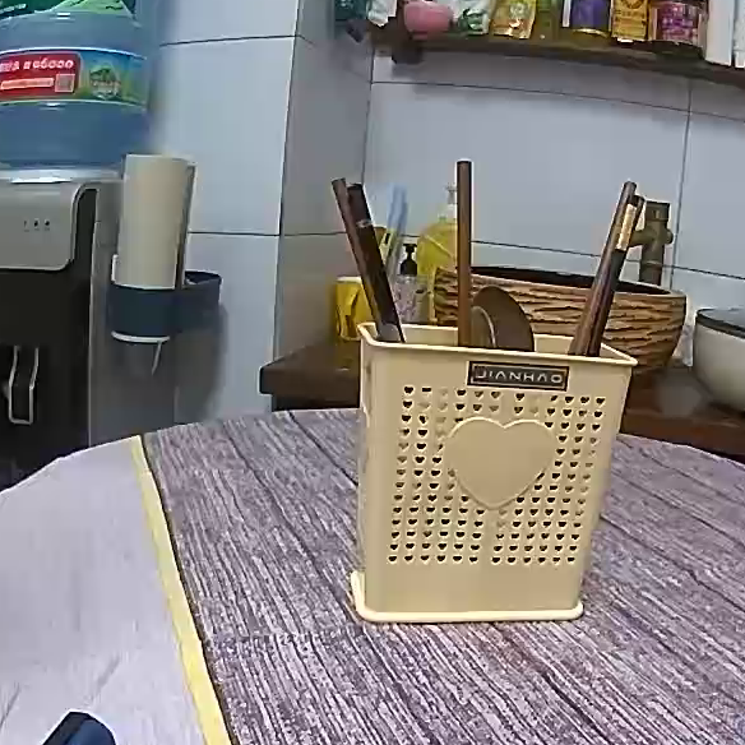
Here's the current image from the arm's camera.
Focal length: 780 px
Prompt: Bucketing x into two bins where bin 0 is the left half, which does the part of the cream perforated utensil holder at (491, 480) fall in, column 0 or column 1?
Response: column 1

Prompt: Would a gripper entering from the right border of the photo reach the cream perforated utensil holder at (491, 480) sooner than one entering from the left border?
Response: yes

